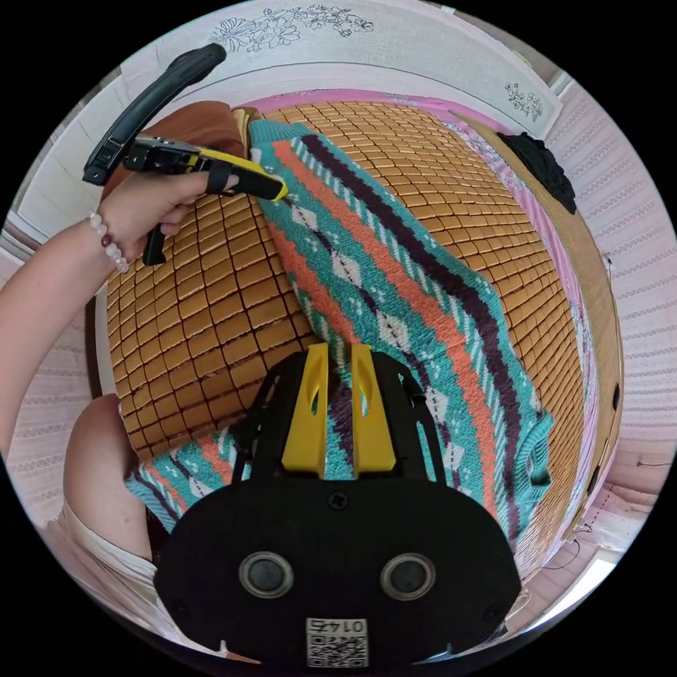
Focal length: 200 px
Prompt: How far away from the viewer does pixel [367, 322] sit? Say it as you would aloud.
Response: seventeen centimetres

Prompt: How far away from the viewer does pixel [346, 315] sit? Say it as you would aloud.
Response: seventeen centimetres

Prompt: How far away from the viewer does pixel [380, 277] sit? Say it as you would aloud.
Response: eighteen centimetres

